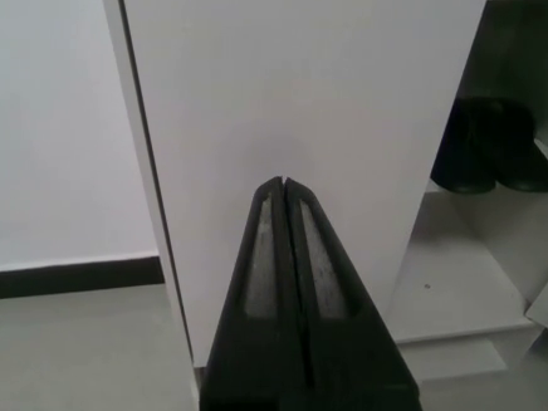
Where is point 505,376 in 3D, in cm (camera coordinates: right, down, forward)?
(37.6, 27.9, 68.8)

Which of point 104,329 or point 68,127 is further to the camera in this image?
point 104,329

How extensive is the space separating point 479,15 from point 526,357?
64.2 cm

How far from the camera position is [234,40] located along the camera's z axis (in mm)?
263

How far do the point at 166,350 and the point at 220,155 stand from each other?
49.3cm

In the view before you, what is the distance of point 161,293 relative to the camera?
0.773 m

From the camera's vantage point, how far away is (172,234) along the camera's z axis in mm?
350

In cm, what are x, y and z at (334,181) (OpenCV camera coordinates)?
(5.1, -2.0, 35.6)

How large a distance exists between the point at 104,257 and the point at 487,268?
2.124 feet

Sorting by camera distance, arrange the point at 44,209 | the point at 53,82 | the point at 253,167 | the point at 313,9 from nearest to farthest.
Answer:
the point at 313,9
the point at 253,167
the point at 53,82
the point at 44,209

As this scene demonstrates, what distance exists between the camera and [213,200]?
0.340 meters

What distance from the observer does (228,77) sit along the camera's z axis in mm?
277

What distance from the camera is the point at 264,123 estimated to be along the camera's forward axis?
30.6cm

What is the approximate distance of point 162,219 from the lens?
0.338 m

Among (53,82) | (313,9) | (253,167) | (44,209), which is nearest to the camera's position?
(313,9)

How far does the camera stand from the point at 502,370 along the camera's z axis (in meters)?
0.677

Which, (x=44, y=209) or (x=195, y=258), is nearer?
(x=195, y=258)

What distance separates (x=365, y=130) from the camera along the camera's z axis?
329 mm

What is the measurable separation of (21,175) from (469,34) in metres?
0.614

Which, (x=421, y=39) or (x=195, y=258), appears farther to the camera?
(x=195, y=258)

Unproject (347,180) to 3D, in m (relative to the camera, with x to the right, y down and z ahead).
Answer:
(0.062, -0.021, 0.358)

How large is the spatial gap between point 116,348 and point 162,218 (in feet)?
1.502

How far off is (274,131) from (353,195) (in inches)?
4.05
